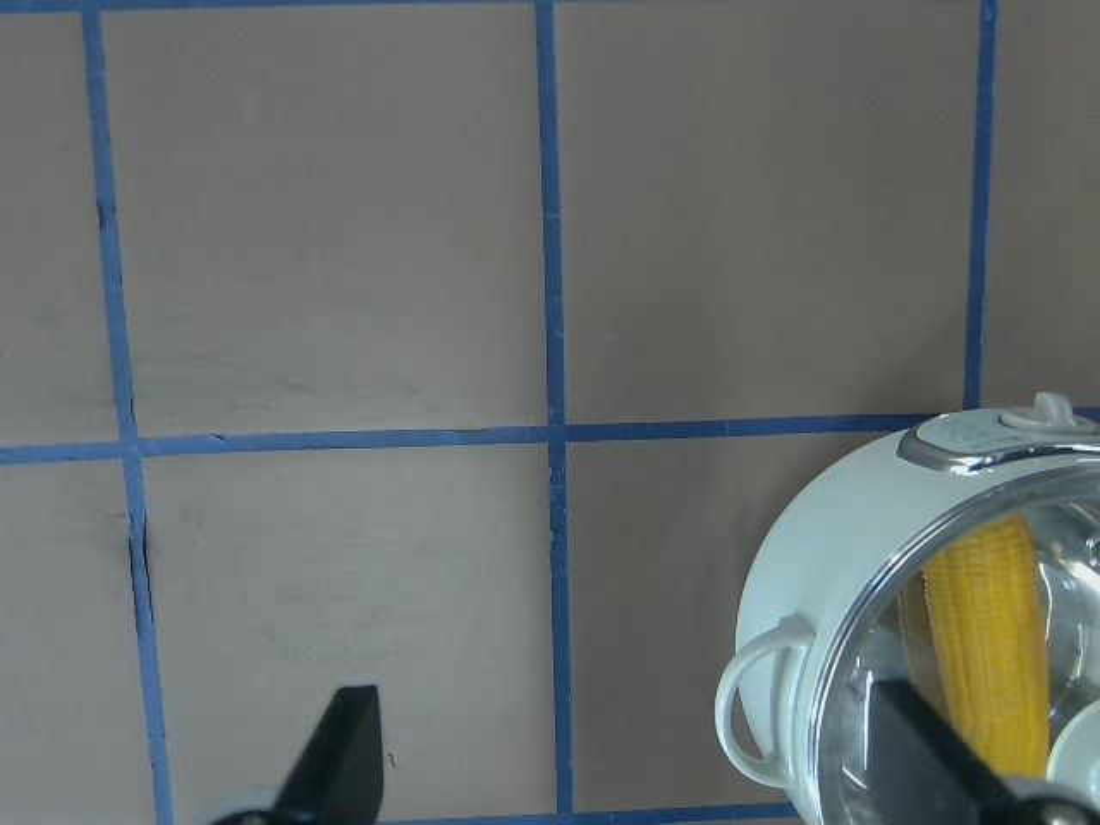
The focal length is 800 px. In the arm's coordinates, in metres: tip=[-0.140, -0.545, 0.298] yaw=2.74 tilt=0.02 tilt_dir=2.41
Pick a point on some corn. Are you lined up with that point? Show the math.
Corn: at (983, 576)
Where the gripper would land: (564, 457)
Offset right in the image ≈ 0.194 m
Offset up in the image ≈ -0.045 m
Image right, in the arm's axes = (cos(yaw), sin(yaw)) = (cos(2.74), sin(2.74)) = (-0.920, 0.391)
Image up, in the arm's axes = (-sin(yaw), cos(yaw)) = (-0.391, -0.920)
Move = offset right × image right + offset up × image up = 0.194 × (-0.920, 0.391) + (-0.045) × (-0.391, -0.920) = (-0.161, 0.117) m
Goal = tip + move = (-0.140, -0.545) + (-0.161, 0.117) = (-0.301, -0.428) m
Length of the move = √((-0.161)² + 0.117²) = 0.199 m
Lined up (within 0.02 m)? 0.199 ≥ 0.02, so no
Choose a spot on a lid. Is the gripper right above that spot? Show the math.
Lid: at (980, 614)
Where the gripper would land: (564, 457)
Offset right in the image ≈ 0.194 m
Offset up in the image ≈ -0.063 m
Image right, in the arm's axes = (cos(yaw), sin(yaw)) = (cos(2.74), sin(2.74)) = (-0.920, 0.391)
Image up, in the arm's axes = (-sin(yaw), cos(yaw)) = (-0.391, -0.920)
Move = offset right × image right + offset up × image up = 0.194 × (-0.920, 0.391) + (-0.063) × (-0.391, -0.920) = (-0.154, 0.134) m
Goal = tip + move = (-0.140, -0.545) + (-0.154, 0.134) = (-0.294, -0.411) m
Length of the move = √((-0.154)² + 0.134²) = 0.204 m
Lined up (within 0.02 m)? 0.204 ≥ 0.02, so no
